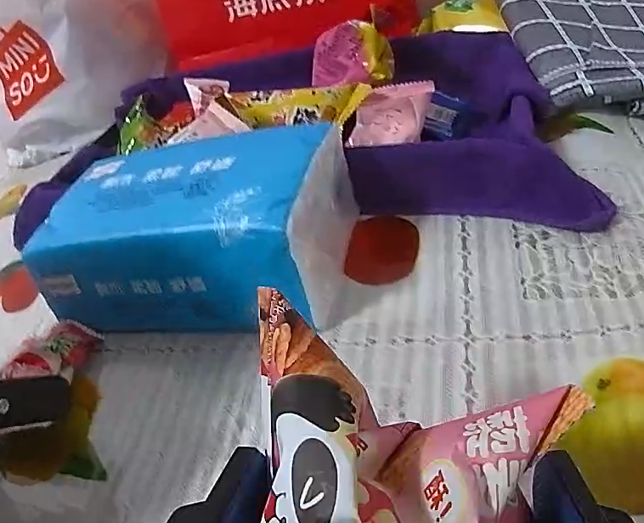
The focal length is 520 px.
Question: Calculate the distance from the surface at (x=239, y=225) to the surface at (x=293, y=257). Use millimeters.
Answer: The 3D distance between the surface at (x=239, y=225) and the surface at (x=293, y=257) comes to 24mm.

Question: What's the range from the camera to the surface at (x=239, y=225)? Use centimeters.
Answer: The distance between the lens and the surface at (x=239, y=225) is 19.9cm.

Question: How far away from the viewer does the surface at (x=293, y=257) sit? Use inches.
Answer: Along the camera's viewing axis, the surface at (x=293, y=257) is 7.9in out.

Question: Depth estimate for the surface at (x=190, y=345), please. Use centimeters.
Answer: The surface at (x=190, y=345) appears at a camera distance of 23.7cm.

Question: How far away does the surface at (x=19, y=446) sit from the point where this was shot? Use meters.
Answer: The depth of the surface at (x=19, y=446) is 0.211m.

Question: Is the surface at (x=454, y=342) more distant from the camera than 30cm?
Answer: no

